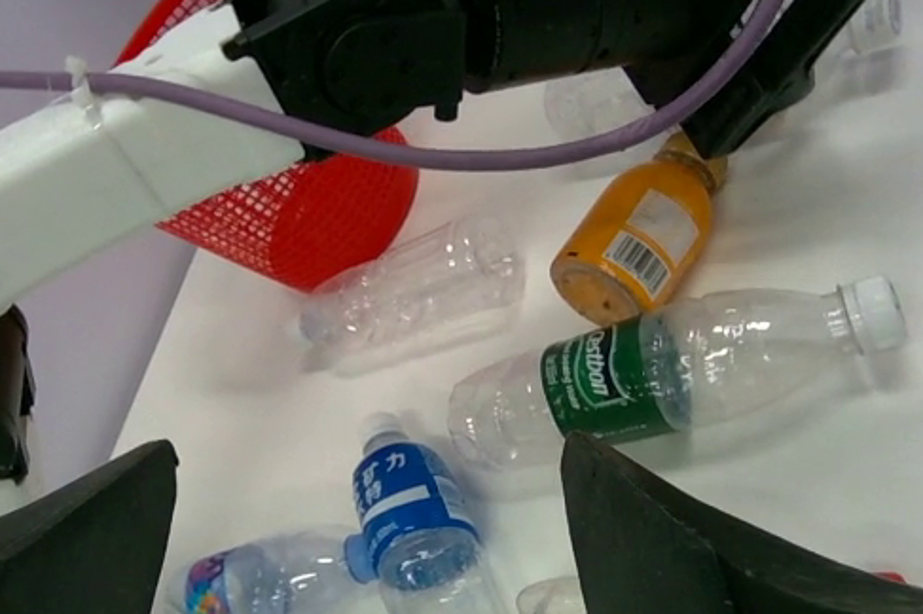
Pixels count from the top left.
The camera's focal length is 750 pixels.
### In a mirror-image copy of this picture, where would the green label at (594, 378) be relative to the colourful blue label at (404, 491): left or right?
left

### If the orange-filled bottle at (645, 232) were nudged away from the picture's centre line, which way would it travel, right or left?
right

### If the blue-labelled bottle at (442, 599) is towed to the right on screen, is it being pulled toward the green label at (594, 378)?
yes

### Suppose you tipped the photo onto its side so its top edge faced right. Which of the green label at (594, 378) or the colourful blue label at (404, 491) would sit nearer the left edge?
the colourful blue label

